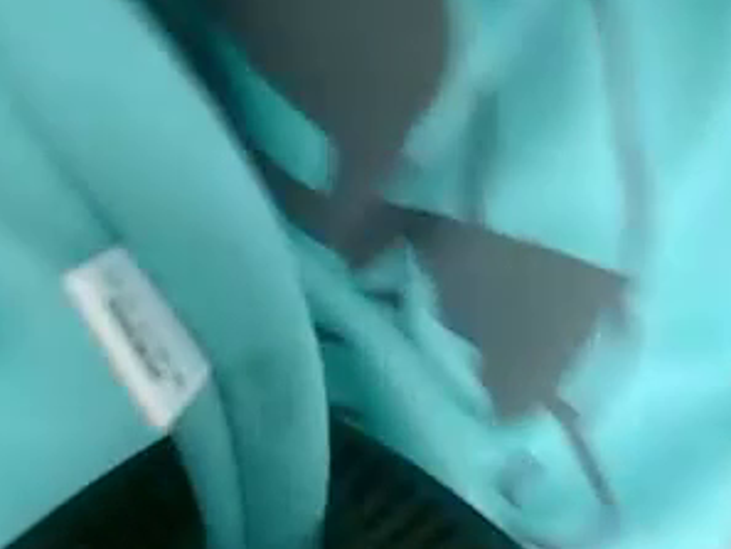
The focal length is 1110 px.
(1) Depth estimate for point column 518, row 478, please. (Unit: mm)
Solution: It's roughly 149 mm from the lens.
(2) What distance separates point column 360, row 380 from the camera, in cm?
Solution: Looks like 13.1 cm.
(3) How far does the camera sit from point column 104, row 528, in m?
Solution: It's roughly 0.105 m from the lens.
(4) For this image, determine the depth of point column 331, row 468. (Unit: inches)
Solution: About 4.7 in from the camera.
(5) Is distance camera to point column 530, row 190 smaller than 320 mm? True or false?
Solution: True
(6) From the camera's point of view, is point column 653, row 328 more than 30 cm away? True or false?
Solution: False
